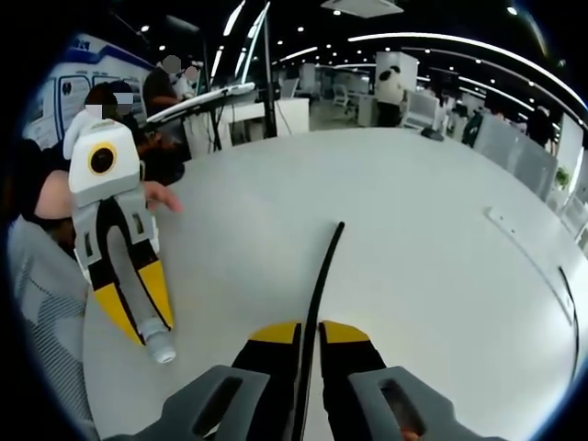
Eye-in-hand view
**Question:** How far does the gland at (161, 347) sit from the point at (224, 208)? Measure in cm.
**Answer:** 18.0 cm

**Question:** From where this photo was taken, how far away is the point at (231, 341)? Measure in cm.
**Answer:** 11.4 cm

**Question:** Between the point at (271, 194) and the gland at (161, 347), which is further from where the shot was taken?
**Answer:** the point at (271, 194)

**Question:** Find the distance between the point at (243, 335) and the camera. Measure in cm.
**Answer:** 11.8 cm

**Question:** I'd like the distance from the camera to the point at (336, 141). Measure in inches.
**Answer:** 17.0 in

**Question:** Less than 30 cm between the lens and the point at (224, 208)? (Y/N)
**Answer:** Y

